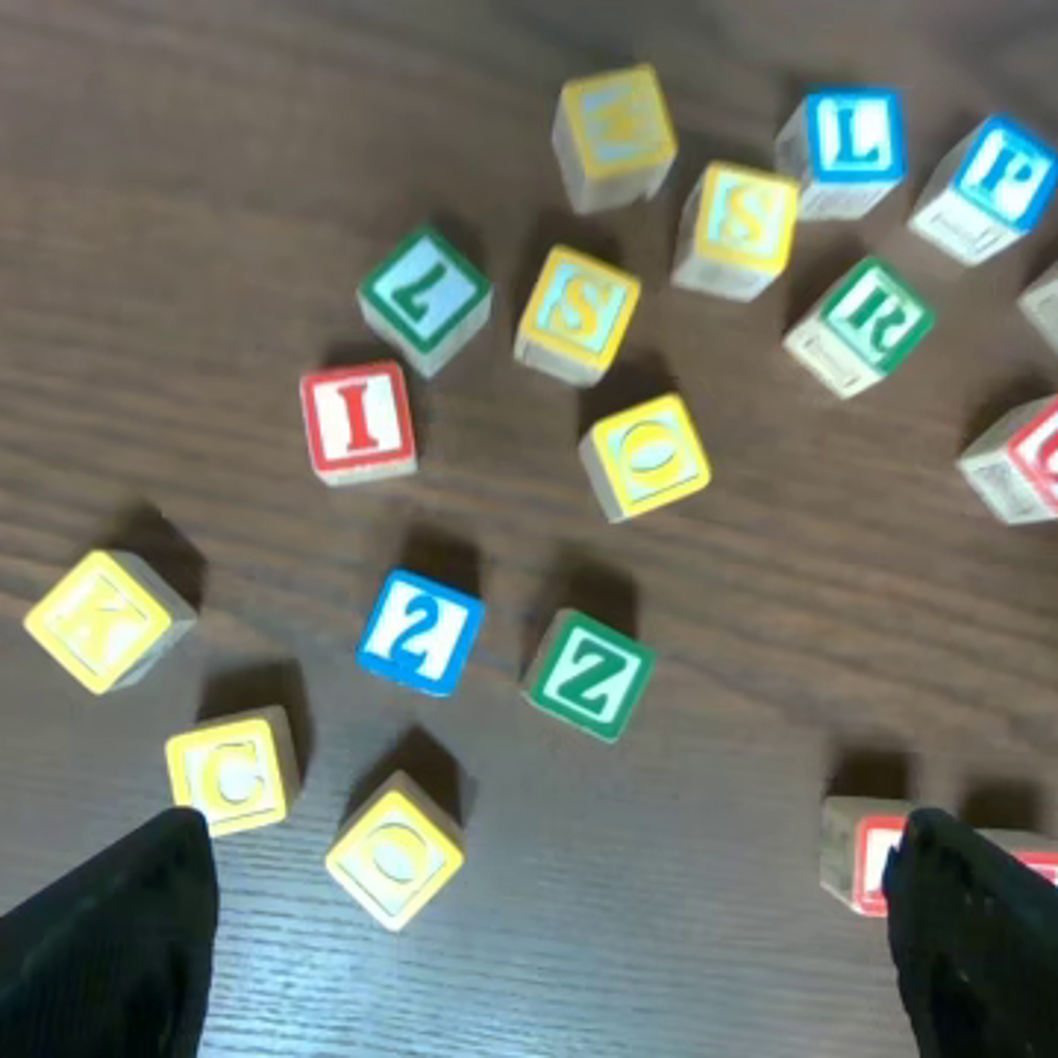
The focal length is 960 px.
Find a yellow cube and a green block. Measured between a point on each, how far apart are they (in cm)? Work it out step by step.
Yellow cube: pixel (398, 856), depth ≈ 27.4 cm
Green block: pixel (586, 677), depth ≈ 28.1 cm
Gap in the image plane ≈ 7.4 cm
Depth gap = 28.1 − 27.4 = 0.7 cm
Distance = √(gap in the image plane² + depth gap²) = √(7.4² + 0.7²) = 7.4 cm
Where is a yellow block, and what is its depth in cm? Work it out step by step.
Location: (227, 759)
Edge pixels: (172, 790), (291, 760)
Size in pixels = √((291 − 172)² + (790 − 760)²) = 123 px
Actual size ≈ 3.4 cm
Distance = focal length × actual size ÷ size in pixels = 960 × 3.4 ÷ 123 = 26.5 cm
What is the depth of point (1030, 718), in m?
0.326
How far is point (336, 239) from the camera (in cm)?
31.4
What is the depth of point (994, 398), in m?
0.332
